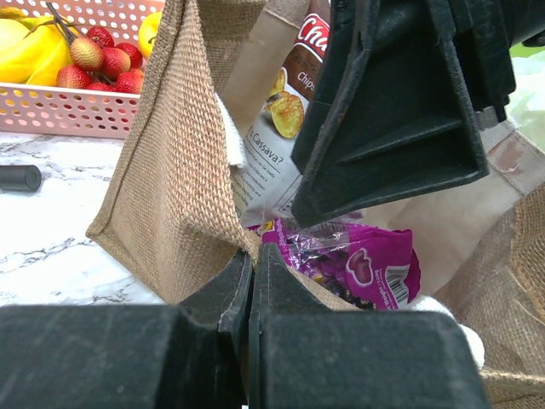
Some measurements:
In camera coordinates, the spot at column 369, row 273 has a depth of 28.5 cm.
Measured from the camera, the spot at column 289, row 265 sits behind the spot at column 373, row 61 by 14.3 cm.
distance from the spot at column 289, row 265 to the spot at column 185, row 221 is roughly 14.0 cm
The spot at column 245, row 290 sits 9.1 cm from the camera.
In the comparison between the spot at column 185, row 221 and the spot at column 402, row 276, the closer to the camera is the spot at column 185, row 221.
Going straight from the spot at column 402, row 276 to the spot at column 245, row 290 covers 25.2 cm.
